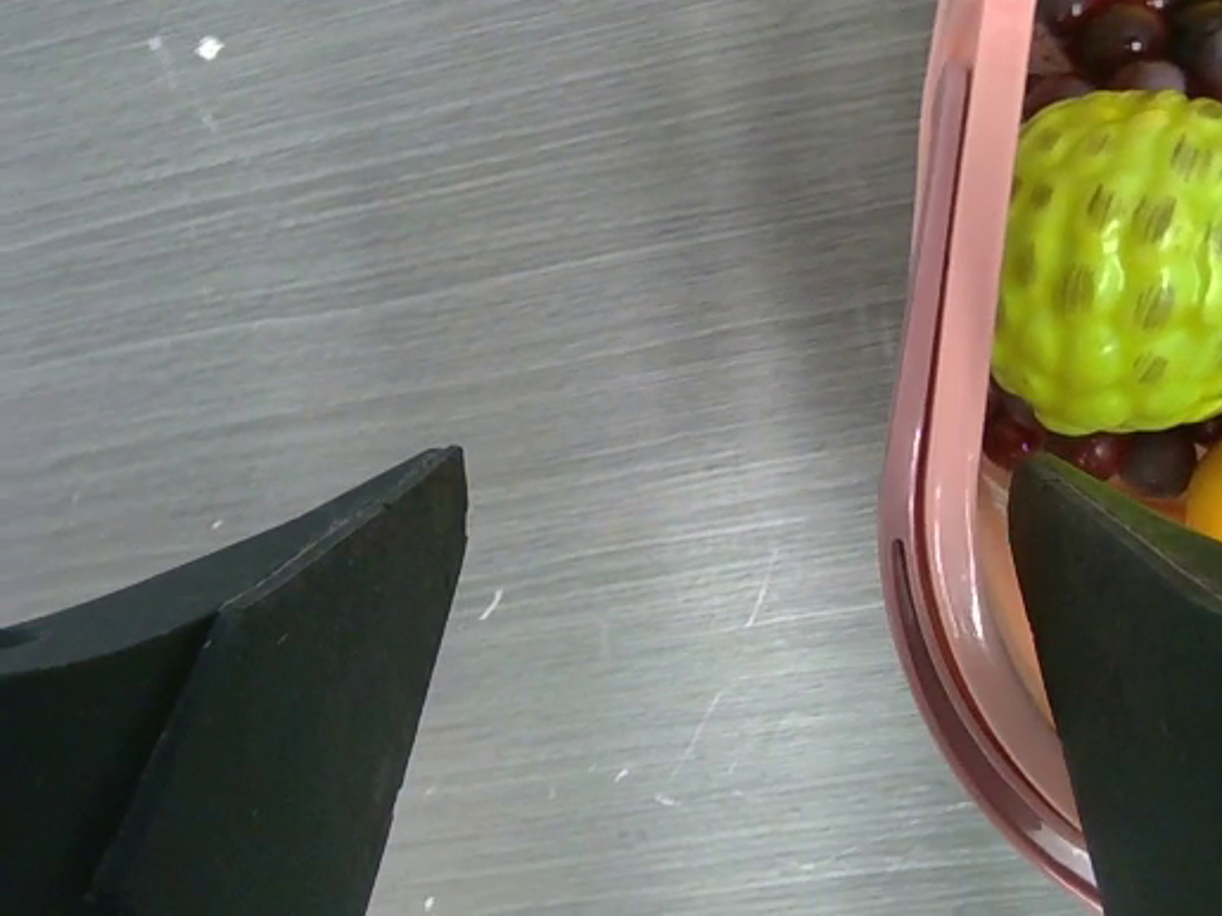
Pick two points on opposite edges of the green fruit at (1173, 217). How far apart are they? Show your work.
Actual span: about 6.6 cm
Opposite edges: (1150, 428), (1186, 100)
Apparent span = sqrt((1186 - 1150)^2 + (428 - 100)^2) = 330 px
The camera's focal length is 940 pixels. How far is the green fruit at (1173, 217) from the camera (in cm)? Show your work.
Distance from the camera = focal length * actual span / apparent span = 940 * 6.6 / 330 = 18.8 cm
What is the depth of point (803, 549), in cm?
30.4
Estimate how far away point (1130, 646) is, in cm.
10.2
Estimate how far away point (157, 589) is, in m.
0.090
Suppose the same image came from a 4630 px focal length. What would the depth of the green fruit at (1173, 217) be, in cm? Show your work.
Distance from the camera = focal length * actual span / apparent span = 4630 * 6.6 / 330 = 92.6 cm
